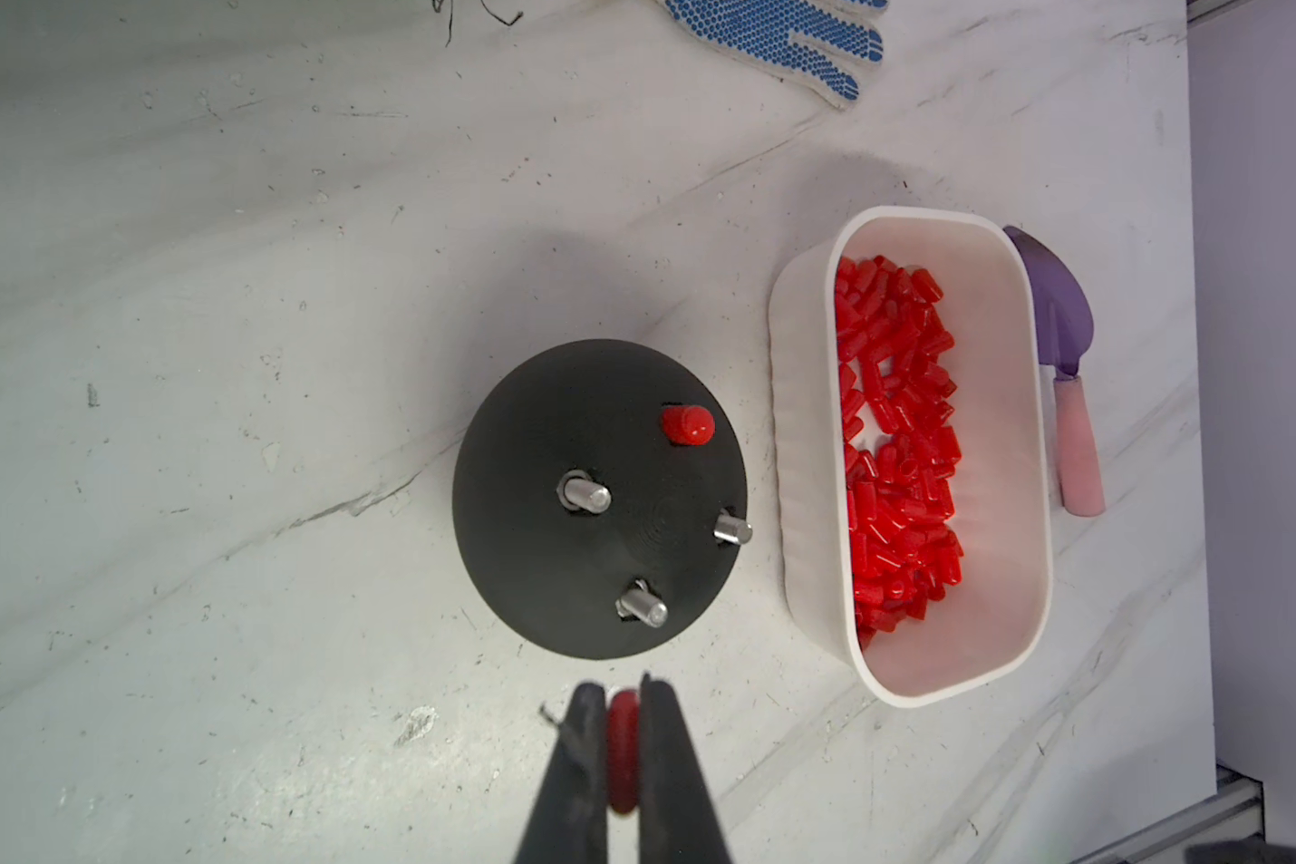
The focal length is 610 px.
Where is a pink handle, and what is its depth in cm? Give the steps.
Location: (1076, 445)
Edges: (1065, 378), (1085, 516)
Size in the image = √((1085 − 1065)² + (516 − 378)²) = 139 px
Actual size ≈ 10.1 cm
Depth = focal length × actual size ÷ size in the image = 610 × 10.1 ÷ 139 = 44.3 cm
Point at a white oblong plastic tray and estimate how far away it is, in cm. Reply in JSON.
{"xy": [980, 635], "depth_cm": 36.7}
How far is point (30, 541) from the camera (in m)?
0.22
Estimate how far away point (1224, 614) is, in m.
0.59
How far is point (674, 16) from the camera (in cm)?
34.7
